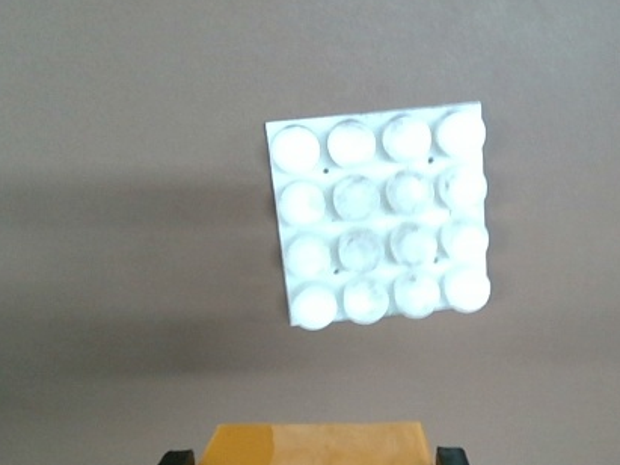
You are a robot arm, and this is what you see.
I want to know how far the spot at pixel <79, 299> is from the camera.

Estimated at 0.372 meters.

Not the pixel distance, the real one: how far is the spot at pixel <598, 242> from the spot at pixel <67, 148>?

About 0.332 meters.

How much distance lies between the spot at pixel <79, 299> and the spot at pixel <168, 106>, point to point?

Roughly 0.133 meters.

